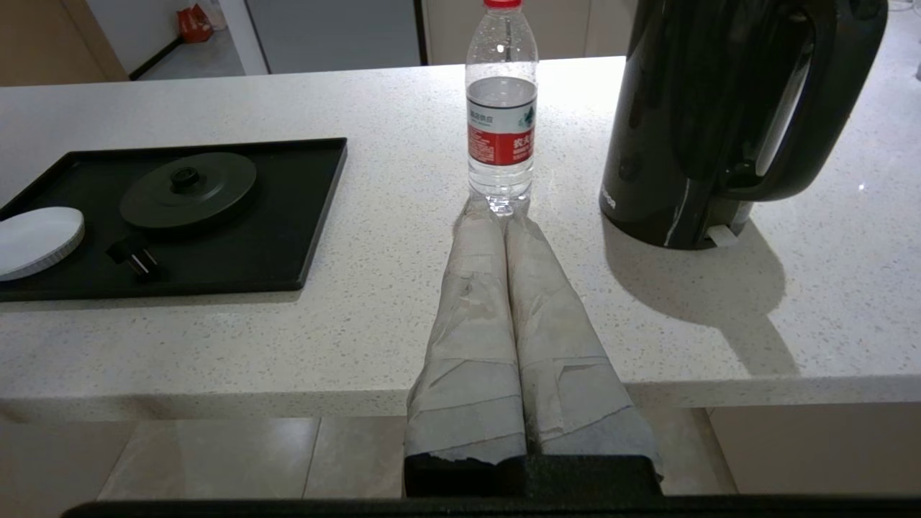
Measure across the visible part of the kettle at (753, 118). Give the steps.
Physical size ~ 15.4 cm
Opposite edges: (619, 93), (837, 135)
Apparent size = sqrt((837 - 619)**2 + (135 - 93)**2) = 222 px
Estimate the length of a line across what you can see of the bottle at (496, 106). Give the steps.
Physical size ~ 5.8 cm
Opposite edges: (467, 105), (535, 108)
Apparent size = sqrt((535 - 467)**2 + (108 - 105)**2) = 68 px
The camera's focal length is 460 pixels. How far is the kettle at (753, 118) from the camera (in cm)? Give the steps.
Depth = focal length * physical size / apparent size = 460 * 15.4 / 222 = 31.9 cm
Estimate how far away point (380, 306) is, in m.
0.382
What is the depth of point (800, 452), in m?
0.840
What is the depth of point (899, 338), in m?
0.340
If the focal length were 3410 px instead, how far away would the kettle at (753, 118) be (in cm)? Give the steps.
Depth = focal length * physical size / apparent size = 3410 * 15.4 / 222 = 236.5 cm
